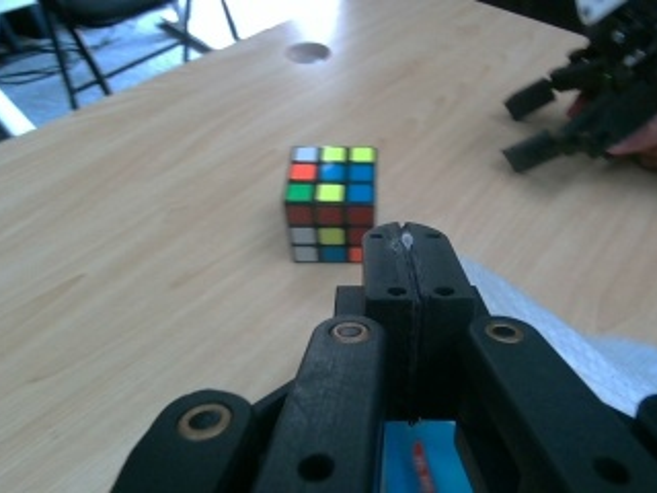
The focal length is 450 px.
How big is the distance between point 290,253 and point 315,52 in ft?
0.95

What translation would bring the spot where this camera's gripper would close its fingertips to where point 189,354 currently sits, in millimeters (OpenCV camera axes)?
(-99, 56, 158)

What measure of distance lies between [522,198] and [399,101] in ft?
0.53

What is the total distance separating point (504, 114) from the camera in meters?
0.41

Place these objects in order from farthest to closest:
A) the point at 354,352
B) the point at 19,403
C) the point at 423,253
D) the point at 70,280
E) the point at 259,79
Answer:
the point at 259,79, the point at 70,280, the point at 19,403, the point at 423,253, the point at 354,352

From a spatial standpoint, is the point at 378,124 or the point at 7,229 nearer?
the point at 7,229

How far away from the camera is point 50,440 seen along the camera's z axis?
0.796 feet

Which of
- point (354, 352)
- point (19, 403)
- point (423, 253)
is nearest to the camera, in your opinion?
point (354, 352)

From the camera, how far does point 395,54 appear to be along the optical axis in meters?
0.49

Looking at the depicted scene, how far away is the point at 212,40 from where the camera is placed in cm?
166.1

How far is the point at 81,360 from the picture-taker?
272mm

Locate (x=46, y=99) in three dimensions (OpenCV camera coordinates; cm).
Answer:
(-94.5, -49.3, 155.6)

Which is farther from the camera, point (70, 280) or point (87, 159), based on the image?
point (87, 159)

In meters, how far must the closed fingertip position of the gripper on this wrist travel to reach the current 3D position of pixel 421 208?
0.23

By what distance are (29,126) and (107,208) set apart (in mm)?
1354

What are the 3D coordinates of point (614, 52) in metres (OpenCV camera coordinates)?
(0.198, -0.134, 0.293)

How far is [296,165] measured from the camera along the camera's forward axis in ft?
0.95

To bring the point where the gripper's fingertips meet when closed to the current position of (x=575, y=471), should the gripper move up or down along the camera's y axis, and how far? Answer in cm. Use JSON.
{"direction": "down", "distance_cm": 1.6}

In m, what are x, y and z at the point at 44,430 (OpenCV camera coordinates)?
(-0.151, 0.098, 0.247)

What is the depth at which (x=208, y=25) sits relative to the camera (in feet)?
5.69

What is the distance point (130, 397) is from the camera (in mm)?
255

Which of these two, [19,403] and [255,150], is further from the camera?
[255,150]

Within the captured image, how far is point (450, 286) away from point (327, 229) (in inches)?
7.97

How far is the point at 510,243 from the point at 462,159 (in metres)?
0.10

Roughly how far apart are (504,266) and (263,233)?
17.1 centimetres

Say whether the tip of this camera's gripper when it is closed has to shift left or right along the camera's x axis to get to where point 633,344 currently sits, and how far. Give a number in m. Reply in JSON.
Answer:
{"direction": "right", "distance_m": 0.164}

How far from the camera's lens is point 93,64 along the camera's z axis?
3.545 feet
